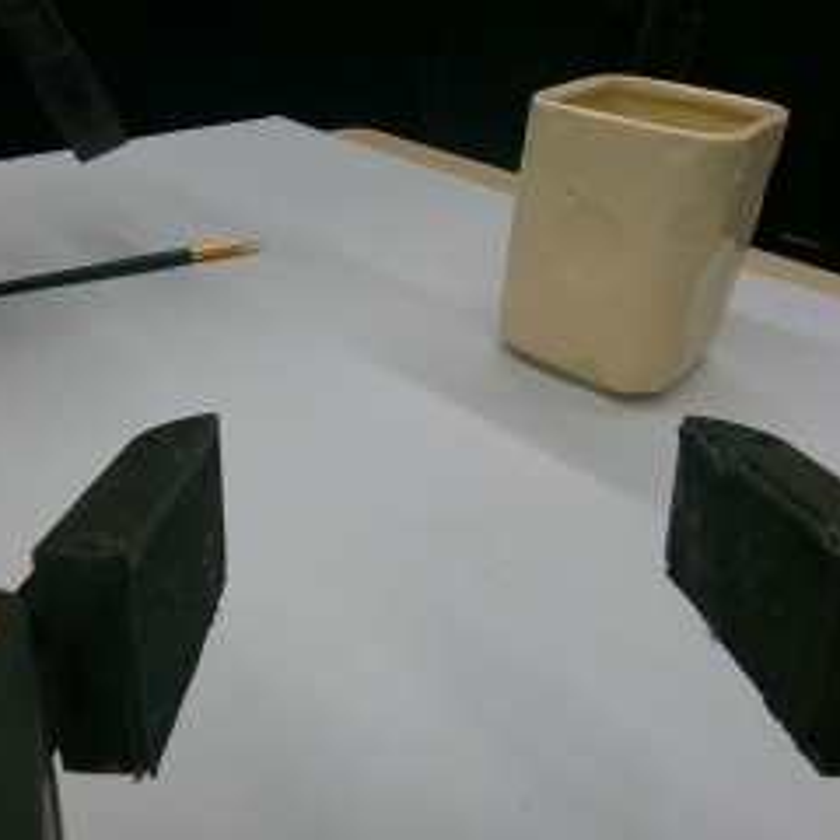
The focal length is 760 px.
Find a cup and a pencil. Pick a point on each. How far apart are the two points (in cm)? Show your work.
Cup: pixel (649, 152), depth ≈ 26.0 cm
Pencil: pixel (222, 250), depth ≈ 41.7 cm
Offset in the image plane ≈ 17.9 cm
Depth offset = 41.7 − 26.0 = 15.7 cm
Straight-line distance = √(offset in the image plane² + depth offset²) = √(17.9² + 15.7²) = 23.8 cm
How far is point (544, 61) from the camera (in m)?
1.538
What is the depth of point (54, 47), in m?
0.288
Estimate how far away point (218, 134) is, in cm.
61.8
